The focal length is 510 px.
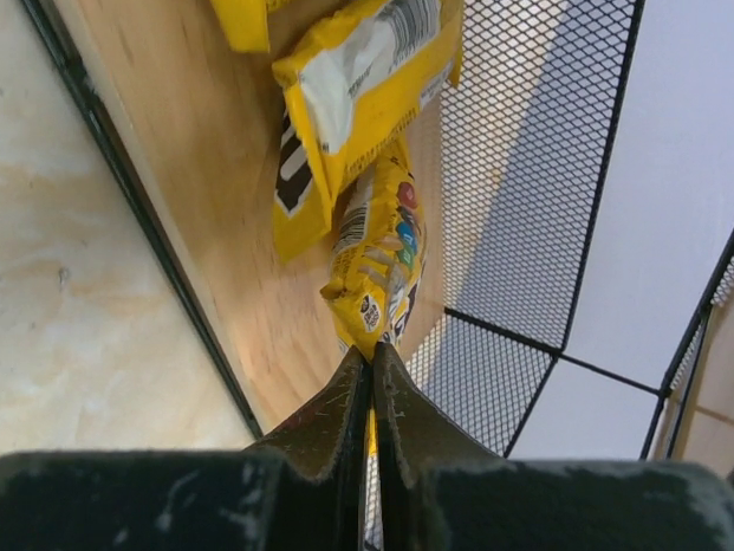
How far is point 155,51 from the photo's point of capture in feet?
0.410

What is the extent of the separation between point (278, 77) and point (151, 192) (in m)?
0.049

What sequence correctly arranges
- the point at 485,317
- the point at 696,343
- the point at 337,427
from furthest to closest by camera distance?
the point at 485,317, the point at 696,343, the point at 337,427

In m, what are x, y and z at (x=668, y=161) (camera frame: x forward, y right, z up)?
(0.411, 0.249, 0.094)

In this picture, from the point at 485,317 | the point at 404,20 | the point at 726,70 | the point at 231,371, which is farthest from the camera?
the point at 726,70

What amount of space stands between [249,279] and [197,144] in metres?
0.052

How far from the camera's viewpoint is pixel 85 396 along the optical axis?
0.521ft

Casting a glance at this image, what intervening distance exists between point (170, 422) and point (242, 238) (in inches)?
3.04

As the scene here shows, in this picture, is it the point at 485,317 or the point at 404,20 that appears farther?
the point at 485,317

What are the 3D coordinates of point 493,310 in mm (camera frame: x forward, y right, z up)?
(337, 84, -23)

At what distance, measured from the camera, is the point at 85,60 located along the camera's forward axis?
12.0 centimetres

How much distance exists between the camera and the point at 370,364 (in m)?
0.124

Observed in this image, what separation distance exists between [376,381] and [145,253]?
91 mm

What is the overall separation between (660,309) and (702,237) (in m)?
0.066

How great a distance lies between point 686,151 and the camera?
40.6 cm

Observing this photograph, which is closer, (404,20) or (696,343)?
(404,20)

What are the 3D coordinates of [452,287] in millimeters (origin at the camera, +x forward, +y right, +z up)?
(345, 58, -8)

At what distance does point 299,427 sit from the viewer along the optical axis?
0.085 meters

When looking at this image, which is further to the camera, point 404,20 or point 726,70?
point 726,70

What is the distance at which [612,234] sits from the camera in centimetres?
42.4

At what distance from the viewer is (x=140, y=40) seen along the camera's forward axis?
4.79 inches

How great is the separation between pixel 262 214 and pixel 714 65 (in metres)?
0.421

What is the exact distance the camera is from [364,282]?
0.139 meters
